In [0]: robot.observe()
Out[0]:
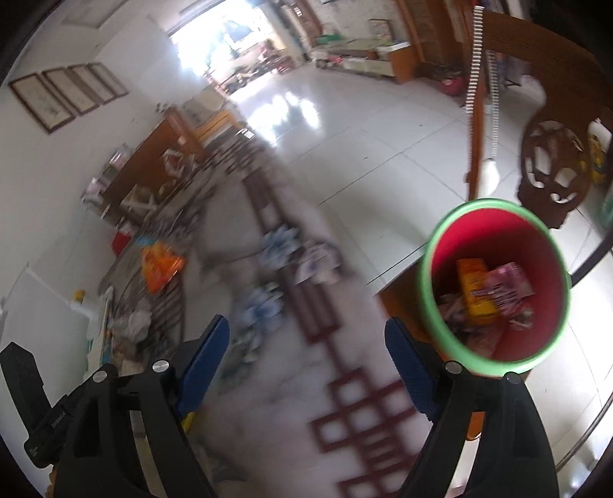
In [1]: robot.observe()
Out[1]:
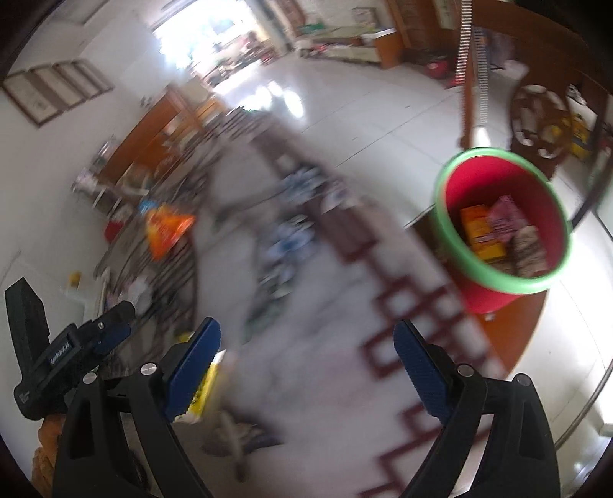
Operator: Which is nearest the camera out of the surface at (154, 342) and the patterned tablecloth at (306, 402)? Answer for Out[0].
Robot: The patterned tablecloth at (306, 402)
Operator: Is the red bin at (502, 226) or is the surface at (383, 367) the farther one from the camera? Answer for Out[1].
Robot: The red bin at (502, 226)
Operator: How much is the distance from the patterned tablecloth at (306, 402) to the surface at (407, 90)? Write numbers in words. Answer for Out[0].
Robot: Two hundred thirty-nine centimetres
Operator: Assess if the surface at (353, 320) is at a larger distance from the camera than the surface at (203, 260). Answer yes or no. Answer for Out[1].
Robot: No
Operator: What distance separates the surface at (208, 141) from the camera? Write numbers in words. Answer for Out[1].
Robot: Fifty-six centimetres
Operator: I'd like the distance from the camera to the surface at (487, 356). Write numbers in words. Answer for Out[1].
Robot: Fourteen centimetres
